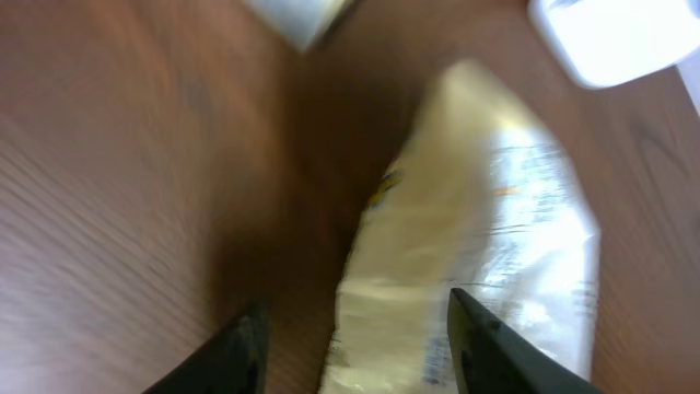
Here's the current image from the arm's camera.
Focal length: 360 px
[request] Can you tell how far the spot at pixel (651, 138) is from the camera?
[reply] I'd estimate 0.305 m.
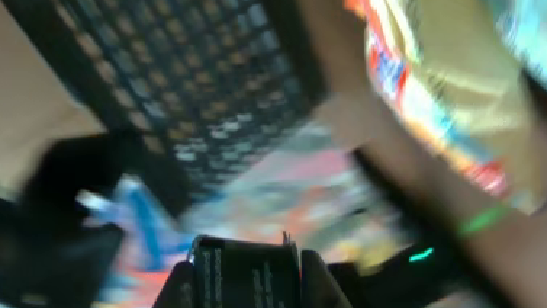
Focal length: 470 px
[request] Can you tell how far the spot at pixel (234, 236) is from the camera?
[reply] I'd estimate 1.188 m.
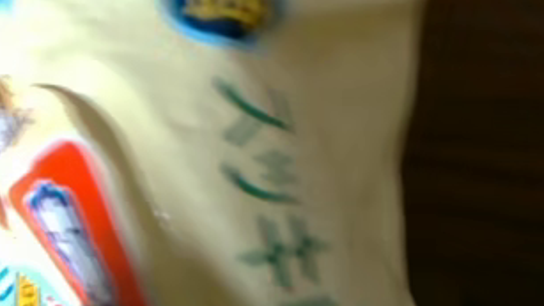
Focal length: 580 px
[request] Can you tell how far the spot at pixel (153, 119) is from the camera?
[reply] I'd estimate 0.079 m.
